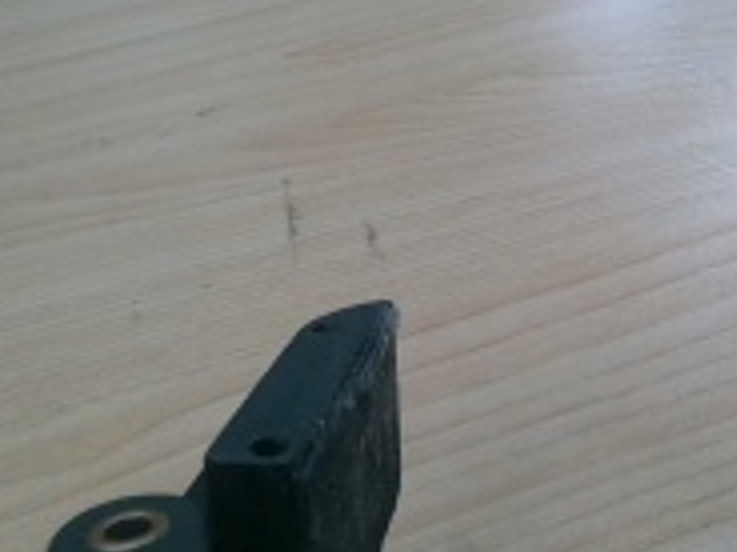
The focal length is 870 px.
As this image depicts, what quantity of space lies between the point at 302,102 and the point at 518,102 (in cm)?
7.4

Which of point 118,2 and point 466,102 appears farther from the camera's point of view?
point 118,2

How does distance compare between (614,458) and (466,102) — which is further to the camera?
(466,102)

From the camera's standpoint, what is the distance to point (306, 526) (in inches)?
2.83

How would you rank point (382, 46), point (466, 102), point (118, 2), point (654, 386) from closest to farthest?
point (654, 386)
point (466, 102)
point (382, 46)
point (118, 2)

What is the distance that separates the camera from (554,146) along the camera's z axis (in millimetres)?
253

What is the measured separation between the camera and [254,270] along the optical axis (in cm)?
24.0

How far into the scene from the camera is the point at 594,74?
0.914 ft

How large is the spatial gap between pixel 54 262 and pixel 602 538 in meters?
0.17

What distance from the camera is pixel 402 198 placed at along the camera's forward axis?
0.817 ft

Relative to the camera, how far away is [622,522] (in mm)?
157

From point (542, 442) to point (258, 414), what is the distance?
10.9 cm

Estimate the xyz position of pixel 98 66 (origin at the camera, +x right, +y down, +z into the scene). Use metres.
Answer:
(-0.098, -0.078, 0.352)

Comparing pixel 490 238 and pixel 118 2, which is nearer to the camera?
pixel 490 238

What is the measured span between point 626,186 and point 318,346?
0.16 meters

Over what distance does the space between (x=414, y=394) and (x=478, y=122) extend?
11.0 cm

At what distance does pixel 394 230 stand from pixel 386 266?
0.048ft

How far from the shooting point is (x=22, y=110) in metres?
0.34

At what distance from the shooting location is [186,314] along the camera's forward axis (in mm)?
232

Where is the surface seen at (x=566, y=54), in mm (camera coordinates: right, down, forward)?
(68, -76, 291)

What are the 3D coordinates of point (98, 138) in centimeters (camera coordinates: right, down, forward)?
(-8.7, -4.5, 30.9)

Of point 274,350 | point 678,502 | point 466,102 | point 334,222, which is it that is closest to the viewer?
point 678,502

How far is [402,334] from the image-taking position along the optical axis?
209mm
